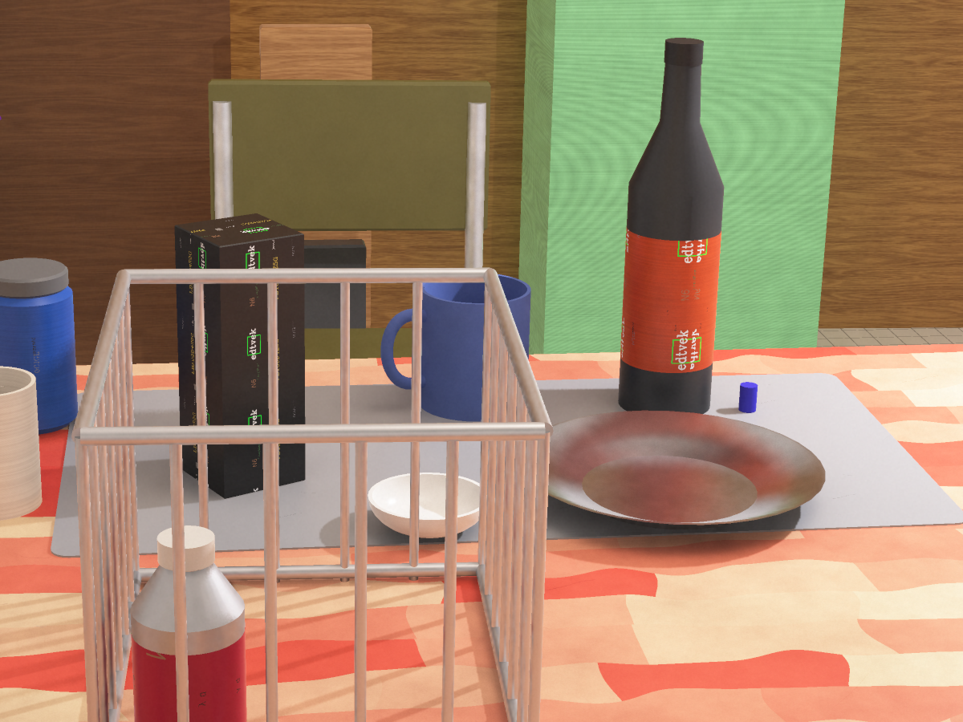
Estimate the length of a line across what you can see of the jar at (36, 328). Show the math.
Actual span ~ 13.6 cm
Edge pixels: (33, 258), (41, 433)
Span in pixels = sqrt((41 - 33)**2 + (433 - 258)**2) = 175 px
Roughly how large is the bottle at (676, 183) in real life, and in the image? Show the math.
Actual span ~ 29.8 cm
Edge pixels: (664, 410), (684, 38)
Span in pixels = sqrt((684 - 664)**2 + (410 - 38)**2) = 373 px
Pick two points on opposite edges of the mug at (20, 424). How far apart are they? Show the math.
Actual span ~ 10.5 cm
Edge pixels: (20, 369), (20, 516)
Span in pixels = 516 - 369 = 147 px
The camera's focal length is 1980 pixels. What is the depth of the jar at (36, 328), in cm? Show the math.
Depth = focal length * actual span / span in pixels = 1980 * 13.6 / 175 = 153.9 cm
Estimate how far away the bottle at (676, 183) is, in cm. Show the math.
Depth = focal length * actual span / span in pixels = 1980 * 29.8 / 373 = 158.2 cm
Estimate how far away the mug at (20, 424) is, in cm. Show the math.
Depth = focal length * actual span / span in pixels = 1980 * 10.5 / 147 = 141.4 cm
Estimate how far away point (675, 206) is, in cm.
154.7
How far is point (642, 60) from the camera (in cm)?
394.7
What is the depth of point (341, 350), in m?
1.252
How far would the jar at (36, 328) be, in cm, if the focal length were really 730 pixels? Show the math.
Depth = focal length * actual span / span in pixels = 730 * 13.6 / 175 = 56.7 cm
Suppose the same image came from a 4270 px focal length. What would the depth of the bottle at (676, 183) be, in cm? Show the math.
Depth = focal length * actual span / span in pixels = 4270 * 29.8 / 373 = 341.1 cm
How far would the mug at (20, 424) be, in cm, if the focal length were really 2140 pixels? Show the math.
Depth = focal length * actual span / span in pixels = 2140 * 10.5 / 147 = 152.9 cm
